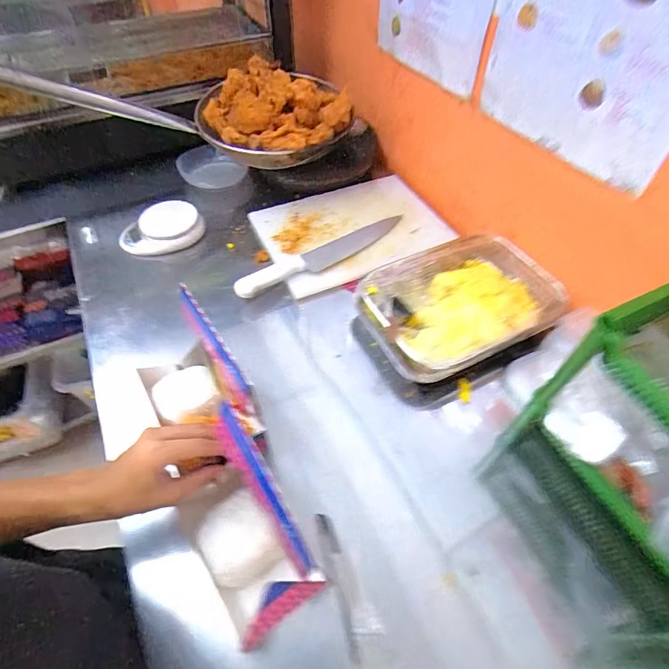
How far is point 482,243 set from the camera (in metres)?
0.692

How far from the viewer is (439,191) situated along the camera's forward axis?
914 mm

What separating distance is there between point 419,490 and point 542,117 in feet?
3.483

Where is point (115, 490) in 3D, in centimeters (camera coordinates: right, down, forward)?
(-20.7, 14.8, 38.1)

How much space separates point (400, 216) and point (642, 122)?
40.4cm

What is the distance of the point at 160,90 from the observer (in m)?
0.850

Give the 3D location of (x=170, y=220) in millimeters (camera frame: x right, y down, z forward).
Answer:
(-320, -223, 784)

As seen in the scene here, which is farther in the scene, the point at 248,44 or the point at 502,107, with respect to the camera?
the point at 248,44

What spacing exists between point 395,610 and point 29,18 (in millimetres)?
1769

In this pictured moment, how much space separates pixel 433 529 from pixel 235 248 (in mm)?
992

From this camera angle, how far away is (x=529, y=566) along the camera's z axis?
3.337ft

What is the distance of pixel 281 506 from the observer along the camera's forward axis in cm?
35.1

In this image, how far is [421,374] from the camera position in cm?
56.8

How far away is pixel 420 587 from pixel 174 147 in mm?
1314

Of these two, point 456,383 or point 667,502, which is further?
point 456,383

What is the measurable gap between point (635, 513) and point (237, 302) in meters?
0.621

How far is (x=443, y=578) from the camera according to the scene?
3.701 ft

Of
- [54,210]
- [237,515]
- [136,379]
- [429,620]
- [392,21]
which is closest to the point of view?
[237,515]

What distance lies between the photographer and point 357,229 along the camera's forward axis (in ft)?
2.556

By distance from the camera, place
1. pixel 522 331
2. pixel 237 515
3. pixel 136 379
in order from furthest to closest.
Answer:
pixel 136 379
pixel 522 331
pixel 237 515

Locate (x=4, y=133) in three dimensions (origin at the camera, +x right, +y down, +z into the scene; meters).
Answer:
(-0.659, -0.401, 0.805)

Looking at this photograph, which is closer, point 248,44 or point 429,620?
point 248,44

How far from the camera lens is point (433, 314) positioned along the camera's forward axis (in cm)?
62.7
